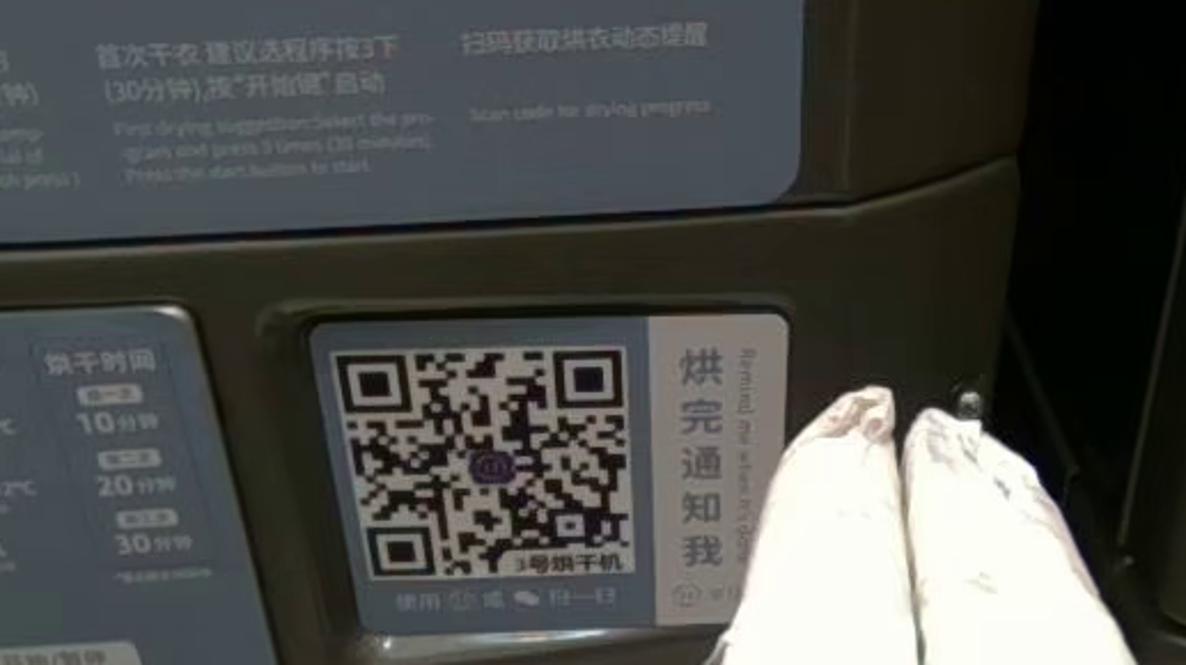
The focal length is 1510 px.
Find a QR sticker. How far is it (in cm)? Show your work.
Pixel: (489, 432)
Endpoints: (350, 467), (630, 456)
Span in the image = sqrt((630 - 350)**2 + (467 - 456)**2) = 280 px
Physical span ~ 6.1 cm
Depth = focal length * physical span / span in the image = 1510 * 6.1 / 280 = 32.9 cm
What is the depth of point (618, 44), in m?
0.276
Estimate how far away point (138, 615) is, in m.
0.343
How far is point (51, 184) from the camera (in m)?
0.278
